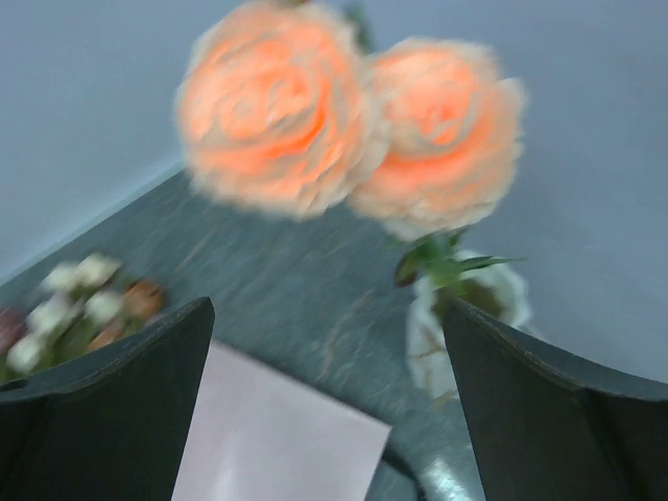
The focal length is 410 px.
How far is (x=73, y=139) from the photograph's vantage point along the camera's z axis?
22.69 inches

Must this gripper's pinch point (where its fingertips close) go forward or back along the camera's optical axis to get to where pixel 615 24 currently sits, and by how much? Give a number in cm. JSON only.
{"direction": "forward", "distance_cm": 6.9}

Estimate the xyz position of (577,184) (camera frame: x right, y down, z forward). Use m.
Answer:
(0.186, -0.051, 0.306)

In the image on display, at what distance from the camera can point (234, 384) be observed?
19.87 inches

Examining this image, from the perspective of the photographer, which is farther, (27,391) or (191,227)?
(191,227)

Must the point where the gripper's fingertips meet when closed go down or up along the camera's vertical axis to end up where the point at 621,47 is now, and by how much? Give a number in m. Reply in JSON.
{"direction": "up", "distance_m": 0.133}

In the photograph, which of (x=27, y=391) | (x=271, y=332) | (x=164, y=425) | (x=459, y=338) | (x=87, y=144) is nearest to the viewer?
(x=27, y=391)

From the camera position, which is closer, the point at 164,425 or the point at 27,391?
the point at 27,391

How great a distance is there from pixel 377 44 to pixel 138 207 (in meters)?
0.46

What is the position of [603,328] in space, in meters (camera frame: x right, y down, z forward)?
(0.262, 0.074, 0.389)

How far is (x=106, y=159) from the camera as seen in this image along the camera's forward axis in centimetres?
62.7

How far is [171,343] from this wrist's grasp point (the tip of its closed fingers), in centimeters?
5.7

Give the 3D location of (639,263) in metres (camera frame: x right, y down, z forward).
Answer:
(0.231, 0.009, 0.304)

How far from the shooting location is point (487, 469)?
10.8 centimetres

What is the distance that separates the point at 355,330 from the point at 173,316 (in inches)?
16.14

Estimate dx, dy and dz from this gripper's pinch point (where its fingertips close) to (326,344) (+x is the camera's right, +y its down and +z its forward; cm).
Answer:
(-0.6, 9.7, 36.4)

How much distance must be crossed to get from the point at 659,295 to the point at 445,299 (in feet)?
0.58

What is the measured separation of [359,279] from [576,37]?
364 mm

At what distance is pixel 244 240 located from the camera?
23.76 inches

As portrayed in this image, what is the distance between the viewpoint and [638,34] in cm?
21.1

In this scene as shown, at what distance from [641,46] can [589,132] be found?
0.210ft

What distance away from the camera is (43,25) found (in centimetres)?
46.8

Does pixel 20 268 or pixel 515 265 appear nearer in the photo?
pixel 515 265

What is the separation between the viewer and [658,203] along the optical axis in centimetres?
25.9

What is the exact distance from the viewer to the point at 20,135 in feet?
1.75

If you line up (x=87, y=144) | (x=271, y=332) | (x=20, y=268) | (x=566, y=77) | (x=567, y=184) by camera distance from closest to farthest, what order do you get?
(x=566, y=77) → (x=567, y=184) → (x=271, y=332) → (x=87, y=144) → (x=20, y=268)

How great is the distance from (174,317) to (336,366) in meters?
0.40
